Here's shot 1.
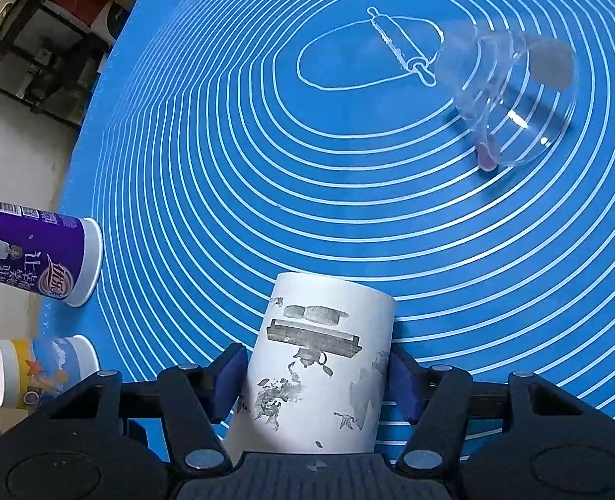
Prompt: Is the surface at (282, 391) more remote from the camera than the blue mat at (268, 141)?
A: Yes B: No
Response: B

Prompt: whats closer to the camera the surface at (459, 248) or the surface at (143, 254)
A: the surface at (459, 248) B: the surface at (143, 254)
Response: A

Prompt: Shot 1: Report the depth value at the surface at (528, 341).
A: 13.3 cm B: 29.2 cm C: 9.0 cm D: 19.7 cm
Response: A

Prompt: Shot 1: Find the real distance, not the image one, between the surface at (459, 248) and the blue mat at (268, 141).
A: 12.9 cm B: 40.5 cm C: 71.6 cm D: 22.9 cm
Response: A

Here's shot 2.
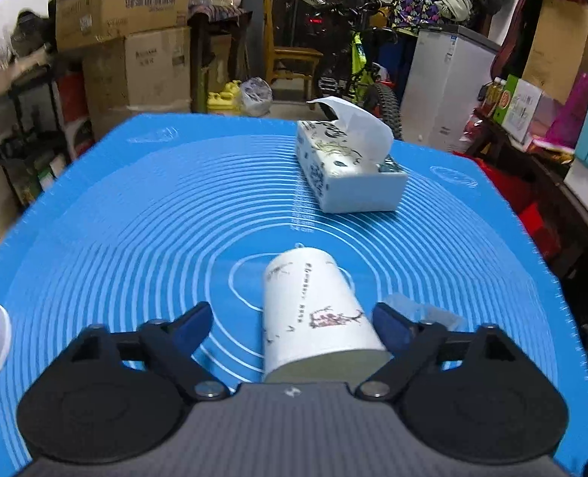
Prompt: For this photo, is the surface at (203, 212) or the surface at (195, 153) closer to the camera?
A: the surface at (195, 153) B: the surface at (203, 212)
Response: B

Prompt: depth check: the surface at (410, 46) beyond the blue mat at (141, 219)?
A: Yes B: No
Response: A

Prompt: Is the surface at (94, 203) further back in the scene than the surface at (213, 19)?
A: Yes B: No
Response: B

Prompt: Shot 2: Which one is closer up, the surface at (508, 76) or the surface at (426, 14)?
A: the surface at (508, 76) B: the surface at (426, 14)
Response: A

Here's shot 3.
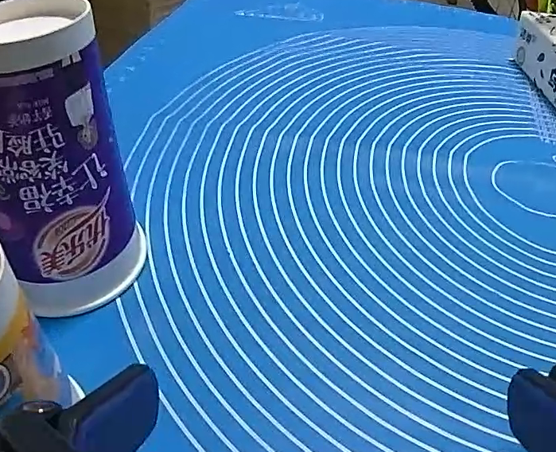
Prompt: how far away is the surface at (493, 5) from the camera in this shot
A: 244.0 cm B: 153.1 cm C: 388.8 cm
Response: B

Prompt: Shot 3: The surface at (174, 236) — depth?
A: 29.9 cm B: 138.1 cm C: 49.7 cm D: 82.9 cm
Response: A

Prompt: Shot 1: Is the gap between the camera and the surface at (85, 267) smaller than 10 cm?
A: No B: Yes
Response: A

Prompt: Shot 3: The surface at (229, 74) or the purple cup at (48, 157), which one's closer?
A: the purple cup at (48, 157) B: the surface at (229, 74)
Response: A

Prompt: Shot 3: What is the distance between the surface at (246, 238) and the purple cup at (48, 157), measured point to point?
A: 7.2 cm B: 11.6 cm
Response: B

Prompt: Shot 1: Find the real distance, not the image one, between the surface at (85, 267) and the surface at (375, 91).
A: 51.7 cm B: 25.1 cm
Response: B

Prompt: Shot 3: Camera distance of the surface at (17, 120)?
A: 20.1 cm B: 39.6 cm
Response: A

